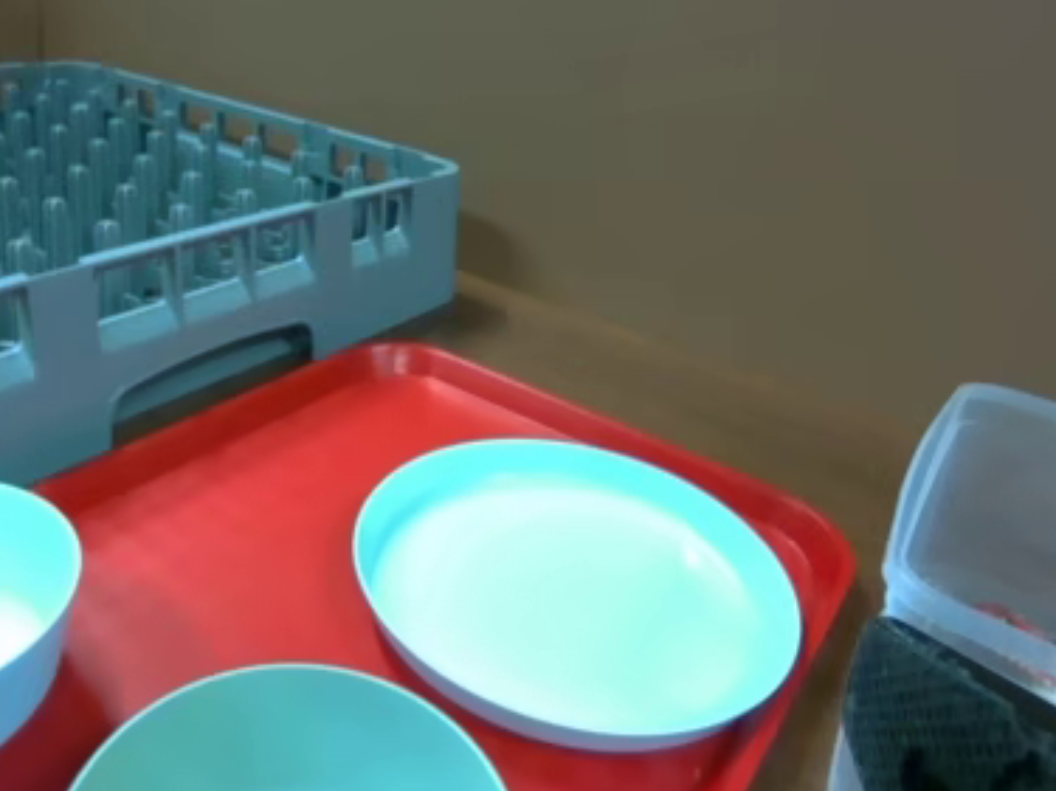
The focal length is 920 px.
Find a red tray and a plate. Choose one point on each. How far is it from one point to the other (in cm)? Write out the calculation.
Red tray: pixel (212, 510), depth ~ 42.2 cm
Plate: pixel (581, 598), depth ~ 38.6 cm
Offset in the image plane ~ 16.6 cm
Depth offset = 42.2 - 38.6 = 3.6 cm
Distance = sqrt(offset in the image plane**2 + depth offset**2) = sqrt(16.6**2 + 3.6**2) = 17.0 cm
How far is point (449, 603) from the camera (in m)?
0.377
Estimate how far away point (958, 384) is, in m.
0.552
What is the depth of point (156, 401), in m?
0.481
